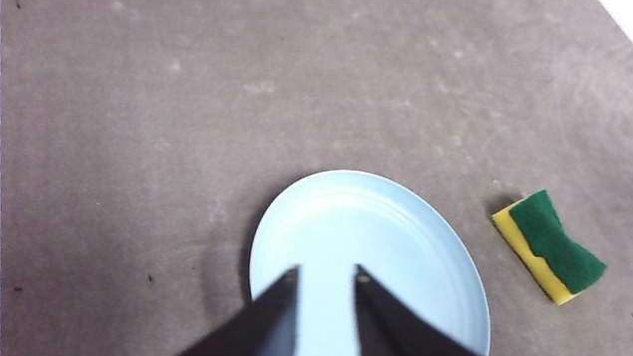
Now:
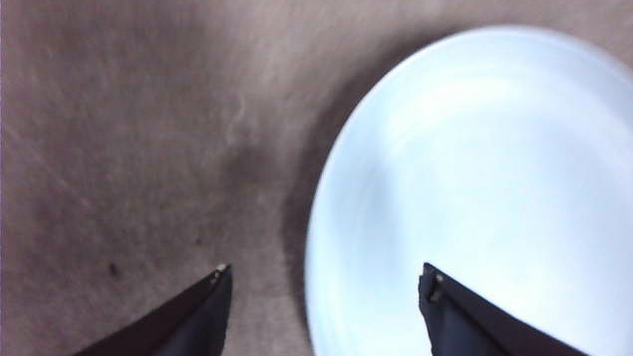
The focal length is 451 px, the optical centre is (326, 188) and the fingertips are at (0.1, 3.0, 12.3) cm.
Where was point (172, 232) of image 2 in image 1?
[181, 262]
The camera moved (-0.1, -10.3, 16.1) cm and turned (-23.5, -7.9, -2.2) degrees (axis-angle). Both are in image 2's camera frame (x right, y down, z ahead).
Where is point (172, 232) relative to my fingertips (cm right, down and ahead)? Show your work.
Match in image 1: (181, 262)
Lens distortion: small
Without the rotation = (181, 262) rotated by (23.5, 7.9, 2.2) degrees = (247, 70)
Disparity in y = 70 − 232 = -162 px
Pixels from centre = 70 − 188 = -118 px
Depth = (focal length × move down − pixels from centre × move ahead) ÷ disparity = (451 × (-10.3) − (-118) × 16.1) ÷ (-162) = (-4645.3 − (-1899.8)) ÷ (-162) = -2745.5 ÷ (-162) = 16.9 cm
Right of the camera = (x − centre x) × depth ÷ focal length = (172 − 326) × 16.9 ÷ 451 = -5.8 cm
Down from the camera = (y − centre y) × depth ÷ focal length = (232 − 188) × 16.9 ÷ 451 = 1.6 cm
Offset = (right, down, depth) − fingertips = (-5.8, 1.6, 16.9) − (0.1, 3.0, 12.3) = (-5.9, -1.4, 4.6) cm
Between the fingers? no
